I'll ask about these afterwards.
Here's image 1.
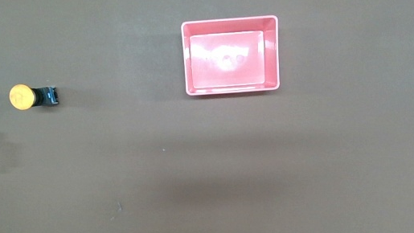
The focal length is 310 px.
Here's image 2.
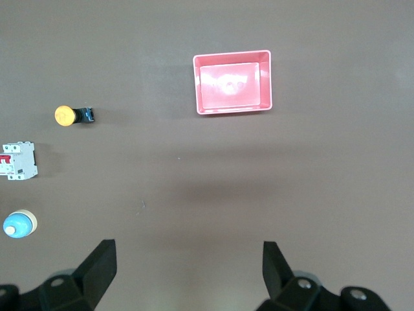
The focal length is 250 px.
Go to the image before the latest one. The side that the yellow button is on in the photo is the left.
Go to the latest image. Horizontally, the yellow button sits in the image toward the left.
